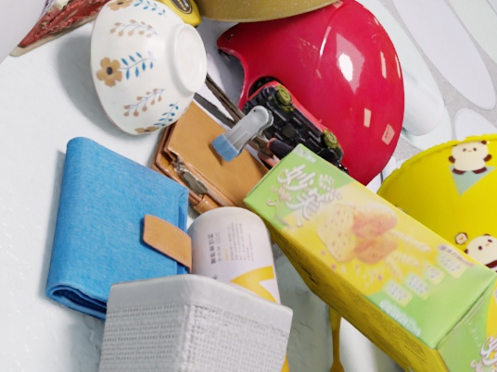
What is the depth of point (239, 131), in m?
0.71
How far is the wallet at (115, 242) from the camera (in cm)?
60.0
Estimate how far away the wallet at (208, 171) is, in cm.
74.1
